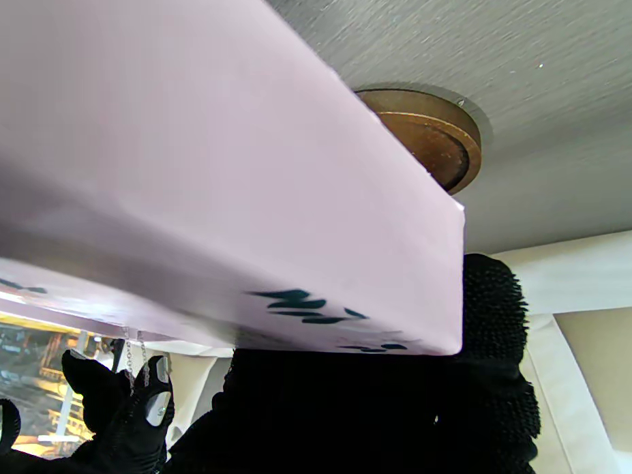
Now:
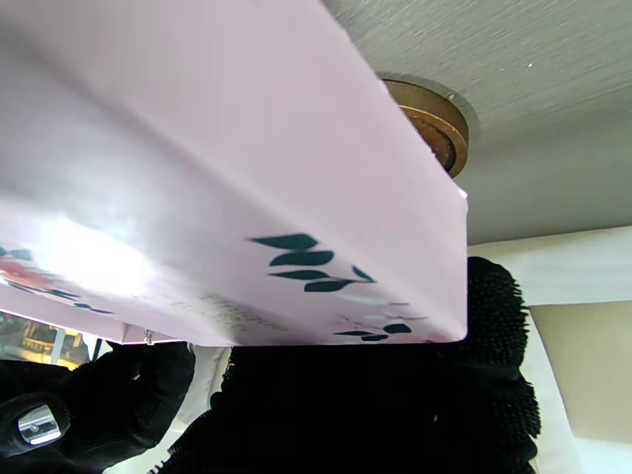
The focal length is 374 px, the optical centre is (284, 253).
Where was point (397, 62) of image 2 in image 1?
[405, 71]
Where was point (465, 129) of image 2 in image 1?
[477, 135]
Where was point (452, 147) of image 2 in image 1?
[465, 153]
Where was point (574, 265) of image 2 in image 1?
[598, 269]
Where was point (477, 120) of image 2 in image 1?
[489, 125]
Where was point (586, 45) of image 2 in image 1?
[598, 41]
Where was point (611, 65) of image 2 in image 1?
[625, 60]
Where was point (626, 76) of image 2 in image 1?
out of view
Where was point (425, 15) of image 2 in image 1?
[432, 22]
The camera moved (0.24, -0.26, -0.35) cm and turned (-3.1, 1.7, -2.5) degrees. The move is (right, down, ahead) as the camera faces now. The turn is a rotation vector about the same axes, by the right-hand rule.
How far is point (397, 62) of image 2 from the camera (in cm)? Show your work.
In image 1: (405, 71)
Lens distortion: small
With the camera's turn undone = (405, 71) rotated by (3.1, -1.7, 2.5) degrees = (404, 53)
Disparity in y = 53 - 62 = -9 px, too small to triangulate
Depth: about 18.3 cm
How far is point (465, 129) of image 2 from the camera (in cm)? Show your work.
In image 1: (477, 135)
Lens distortion: small
With the camera's turn undone = (477, 135) rotated by (3.1, -1.7, 2.5) degrees = (472, 123)
Disparity in x = 472 - 465 = 7 px, too small to triangulate
Depth: about 21.8 cm
